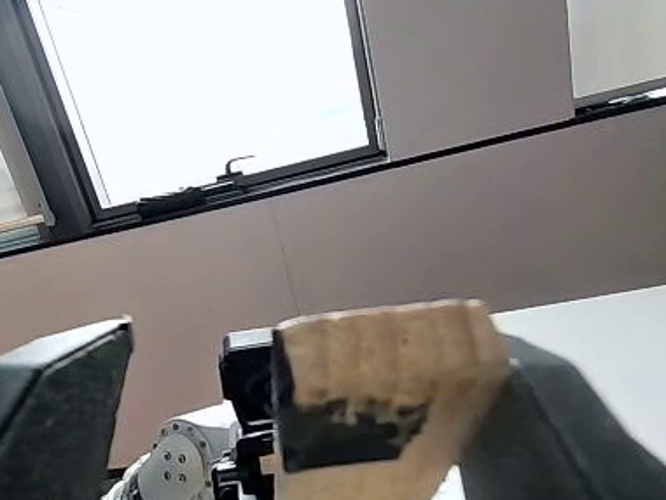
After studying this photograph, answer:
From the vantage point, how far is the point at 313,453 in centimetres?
7.8

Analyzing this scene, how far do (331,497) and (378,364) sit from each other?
0.102 ft

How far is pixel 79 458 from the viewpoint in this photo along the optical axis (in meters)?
0.075

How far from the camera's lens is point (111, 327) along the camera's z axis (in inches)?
3.50

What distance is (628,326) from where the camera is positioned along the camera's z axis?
79.2cm

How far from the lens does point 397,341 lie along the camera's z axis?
0.077m

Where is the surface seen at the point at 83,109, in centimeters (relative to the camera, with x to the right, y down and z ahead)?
(-74.8, -41.8, 159.1)

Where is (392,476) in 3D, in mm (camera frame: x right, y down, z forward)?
(10, 38, 87)

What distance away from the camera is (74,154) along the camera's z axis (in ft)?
5.238

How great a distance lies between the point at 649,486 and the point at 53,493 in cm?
7.4

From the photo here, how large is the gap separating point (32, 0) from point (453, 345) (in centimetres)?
181.9

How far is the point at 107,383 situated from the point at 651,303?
920 mm

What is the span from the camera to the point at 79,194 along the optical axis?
160.1 cm

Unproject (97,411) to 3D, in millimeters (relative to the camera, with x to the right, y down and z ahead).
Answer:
(-38, 26, 81)

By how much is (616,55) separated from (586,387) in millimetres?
1652

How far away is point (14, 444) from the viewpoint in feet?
0.200

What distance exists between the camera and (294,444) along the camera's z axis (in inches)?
3.02

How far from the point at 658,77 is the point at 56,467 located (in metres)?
1.732
